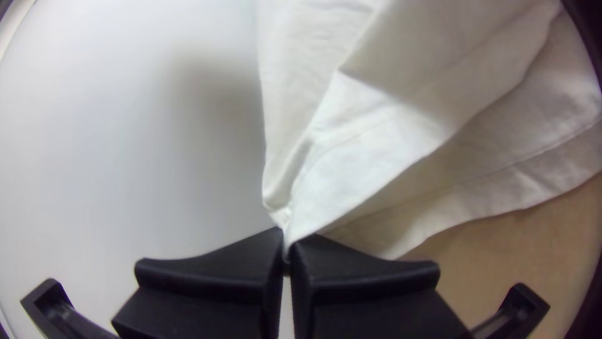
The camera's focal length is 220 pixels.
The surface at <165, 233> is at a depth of 27.5 centimetres.
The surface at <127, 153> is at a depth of 25.0 centimetres.
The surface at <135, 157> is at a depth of 25.2 centimetres.
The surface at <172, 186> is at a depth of 26.3 centimetres.
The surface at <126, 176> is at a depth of 25.7 centimetres.
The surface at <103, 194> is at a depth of 26.0 centimetres.
